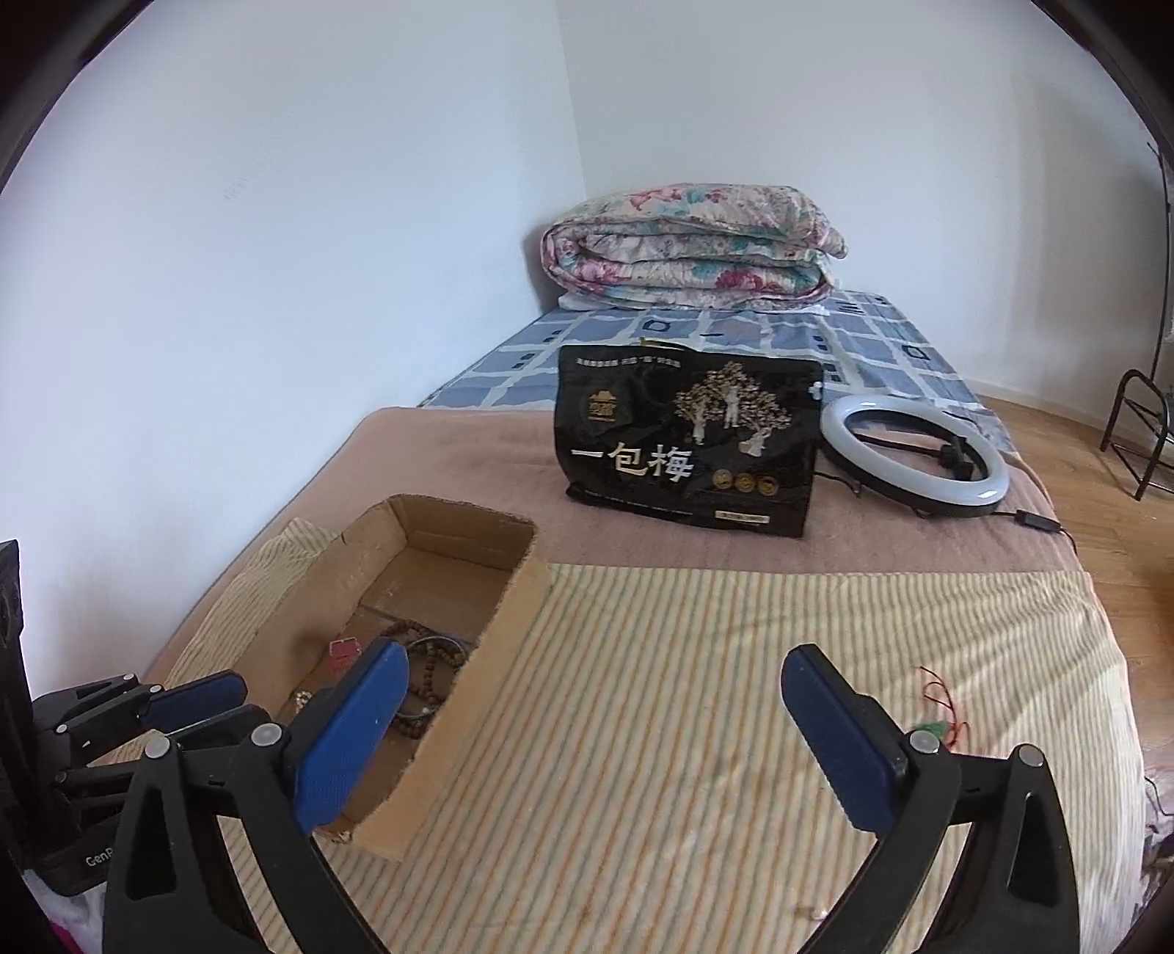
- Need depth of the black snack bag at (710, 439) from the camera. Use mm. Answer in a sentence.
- The depth of the black snack bag at (710, 439) is 367 mm.
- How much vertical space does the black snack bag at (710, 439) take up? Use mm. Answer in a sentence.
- In this pose, the height of the black snack bag at (710, 439) is 135 mm.
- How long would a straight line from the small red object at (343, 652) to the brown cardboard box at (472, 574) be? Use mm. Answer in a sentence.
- A string stretched from the small red object at (343, 652) to the brown cardboard box at (472, 574) would measure 137 mm.
